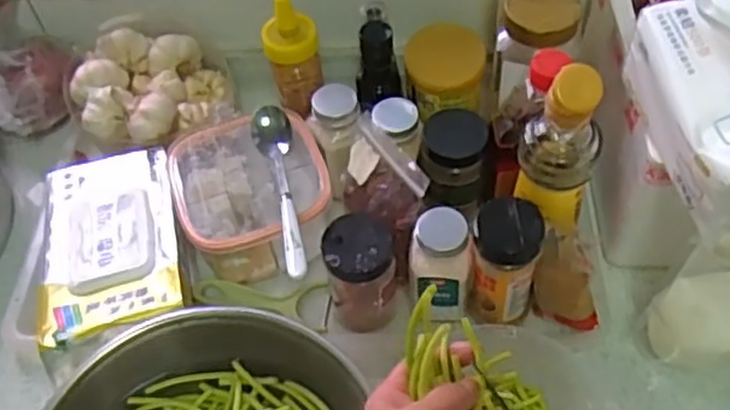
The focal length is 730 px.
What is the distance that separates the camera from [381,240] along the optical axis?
58.5 cm

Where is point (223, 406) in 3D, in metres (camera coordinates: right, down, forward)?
(-0.108, 0.155, 0.559)

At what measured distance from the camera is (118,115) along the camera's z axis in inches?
27.86

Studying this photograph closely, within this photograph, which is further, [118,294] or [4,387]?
[4,387]

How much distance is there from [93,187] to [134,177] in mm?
39

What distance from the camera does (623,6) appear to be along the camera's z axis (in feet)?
2.140

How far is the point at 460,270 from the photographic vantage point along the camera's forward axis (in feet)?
1.979

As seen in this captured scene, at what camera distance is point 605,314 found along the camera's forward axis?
0.633m

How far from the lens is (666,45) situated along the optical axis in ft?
1.710

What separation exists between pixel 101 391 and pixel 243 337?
0.105 metres

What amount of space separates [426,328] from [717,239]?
21.5 centimetres

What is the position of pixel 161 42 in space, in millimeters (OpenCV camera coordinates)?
(-212, -169, 765)

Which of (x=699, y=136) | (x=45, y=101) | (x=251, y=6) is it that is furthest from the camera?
(x=251, y=6)

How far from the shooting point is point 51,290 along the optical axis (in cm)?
59.0

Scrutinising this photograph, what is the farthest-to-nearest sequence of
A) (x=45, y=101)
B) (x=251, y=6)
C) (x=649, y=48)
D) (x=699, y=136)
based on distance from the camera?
(x=251, y=6) > (x=45, y=101) > (x=649, y=48) > (x=699, y=136)

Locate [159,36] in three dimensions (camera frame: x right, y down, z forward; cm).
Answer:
(-21.5, -17.7, 77.0)

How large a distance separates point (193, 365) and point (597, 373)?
1.100 feet

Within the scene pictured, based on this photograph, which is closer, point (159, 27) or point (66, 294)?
point (66, 294)

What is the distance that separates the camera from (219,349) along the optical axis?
54.8 cm

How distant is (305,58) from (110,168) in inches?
8.44

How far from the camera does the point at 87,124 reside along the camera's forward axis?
705 millimetres

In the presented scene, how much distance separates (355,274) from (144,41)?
0.378m

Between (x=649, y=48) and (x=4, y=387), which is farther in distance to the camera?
(x=4, y=387)
